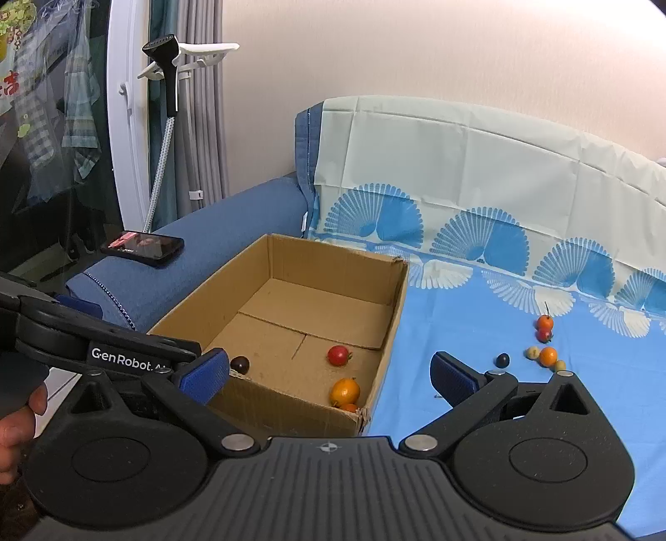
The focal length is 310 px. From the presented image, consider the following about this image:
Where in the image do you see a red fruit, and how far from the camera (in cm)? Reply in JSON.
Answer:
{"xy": [338, 356], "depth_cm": 43.9}

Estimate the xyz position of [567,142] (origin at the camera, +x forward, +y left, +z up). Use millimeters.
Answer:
(563, -604, 348)

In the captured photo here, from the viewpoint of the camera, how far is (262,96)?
0.963 m

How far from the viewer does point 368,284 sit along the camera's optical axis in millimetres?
577

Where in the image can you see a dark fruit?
(240, 364)

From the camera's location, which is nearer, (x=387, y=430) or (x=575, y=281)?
(x=387, y=430)

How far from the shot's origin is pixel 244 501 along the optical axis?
0.040m

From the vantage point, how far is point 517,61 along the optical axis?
1.986 ft

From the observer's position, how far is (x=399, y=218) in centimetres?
78.4

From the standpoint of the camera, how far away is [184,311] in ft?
1.299

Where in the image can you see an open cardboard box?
(387, 316)

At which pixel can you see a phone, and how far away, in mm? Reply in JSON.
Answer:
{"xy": [144, 246], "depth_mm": 447}

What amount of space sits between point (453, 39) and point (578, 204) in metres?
0.578

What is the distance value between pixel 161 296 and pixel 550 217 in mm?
861

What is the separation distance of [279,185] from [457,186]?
47.0cm

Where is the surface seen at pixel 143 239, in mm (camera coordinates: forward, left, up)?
(466, 322, 68)

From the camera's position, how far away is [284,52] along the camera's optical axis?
2.792 feet

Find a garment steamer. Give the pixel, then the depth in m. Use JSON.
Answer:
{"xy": [170, 83], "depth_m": 0.674}

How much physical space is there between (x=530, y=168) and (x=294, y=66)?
0.800m

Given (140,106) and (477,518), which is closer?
(477,518)

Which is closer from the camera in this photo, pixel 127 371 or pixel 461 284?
pixel 127 371

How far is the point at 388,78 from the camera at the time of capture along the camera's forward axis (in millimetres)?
787
